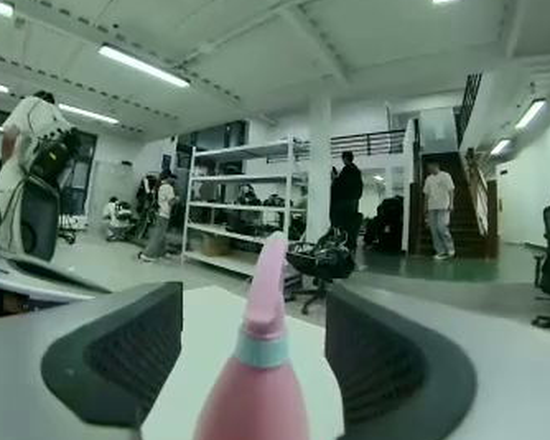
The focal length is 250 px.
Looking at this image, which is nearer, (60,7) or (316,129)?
(60,7)

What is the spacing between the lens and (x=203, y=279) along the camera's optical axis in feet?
10.703

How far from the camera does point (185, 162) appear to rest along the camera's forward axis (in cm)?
462.2

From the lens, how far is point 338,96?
3.178 metres

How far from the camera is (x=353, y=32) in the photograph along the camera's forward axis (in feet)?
7.142

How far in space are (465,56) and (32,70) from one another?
6.352 meters

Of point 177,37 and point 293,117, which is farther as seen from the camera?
point 293,117

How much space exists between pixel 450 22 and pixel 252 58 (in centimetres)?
232.5

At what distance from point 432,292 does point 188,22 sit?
4122 millimetres

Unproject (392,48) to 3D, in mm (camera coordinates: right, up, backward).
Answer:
(1460, 1932, -2390)

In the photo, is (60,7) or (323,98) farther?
(323,98)

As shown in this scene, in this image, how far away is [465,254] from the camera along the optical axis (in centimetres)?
396.6

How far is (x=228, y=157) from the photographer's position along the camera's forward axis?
365.3 cm

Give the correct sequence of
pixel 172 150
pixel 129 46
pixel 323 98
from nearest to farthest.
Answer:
pixel 129 46 < pixel 323 98 < pixel 172 150

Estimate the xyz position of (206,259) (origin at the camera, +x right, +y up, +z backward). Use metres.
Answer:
(-1.022, -0.620, -3.739)

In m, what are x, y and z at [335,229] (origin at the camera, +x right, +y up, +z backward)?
(0.687, -0.121, -2.883)

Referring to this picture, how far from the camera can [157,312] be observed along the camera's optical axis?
3.01 inches

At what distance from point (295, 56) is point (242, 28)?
0.810 metres

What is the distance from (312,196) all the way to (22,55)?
15.672 ft

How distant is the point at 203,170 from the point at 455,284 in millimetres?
3814

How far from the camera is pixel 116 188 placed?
14.706 feet

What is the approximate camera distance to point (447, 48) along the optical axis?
221.7 cm

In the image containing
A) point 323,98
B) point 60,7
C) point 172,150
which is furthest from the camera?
point 172,150
